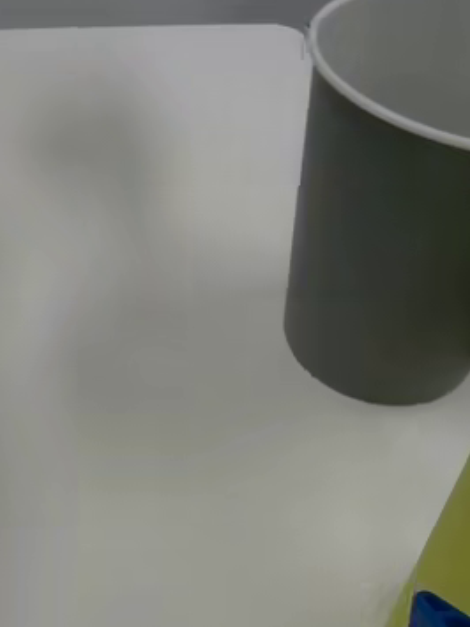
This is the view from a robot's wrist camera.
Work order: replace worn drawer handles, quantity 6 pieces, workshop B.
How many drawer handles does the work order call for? 6 pieces
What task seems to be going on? Possibly moving something to or from a container
is the spot at column 315, row 375 nearer to camera compared to the spot at column 195, row 20 Yes.
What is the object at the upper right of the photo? It is a dark gray round container with a pale rim, like a cup or bin.
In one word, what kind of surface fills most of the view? Table
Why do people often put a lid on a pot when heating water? A lid keeps heat and steam in, so the water boils sooner.
